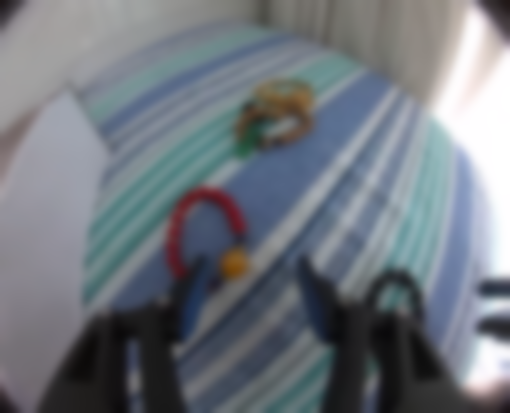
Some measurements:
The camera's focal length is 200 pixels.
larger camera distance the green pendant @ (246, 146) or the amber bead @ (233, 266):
The green pendant
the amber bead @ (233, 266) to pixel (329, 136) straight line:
15.2 centimeters
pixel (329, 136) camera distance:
18.6 centimeters
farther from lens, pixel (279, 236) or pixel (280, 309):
Pixel (279, 236)
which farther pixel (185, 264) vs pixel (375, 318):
Pixel (185, 264)
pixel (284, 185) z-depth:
16.1 centimeters
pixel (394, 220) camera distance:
15.1 centimeters
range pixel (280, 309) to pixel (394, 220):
12.4 centimeters
